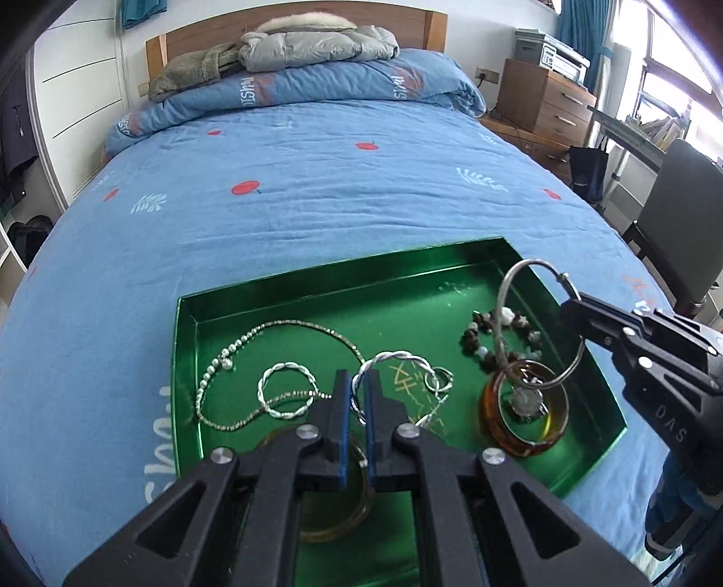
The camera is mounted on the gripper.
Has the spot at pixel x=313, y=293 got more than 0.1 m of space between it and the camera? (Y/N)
Y

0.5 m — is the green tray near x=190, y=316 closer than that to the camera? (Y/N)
Y

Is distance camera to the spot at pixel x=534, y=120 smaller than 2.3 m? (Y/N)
Y

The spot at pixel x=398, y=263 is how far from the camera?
0.23 m

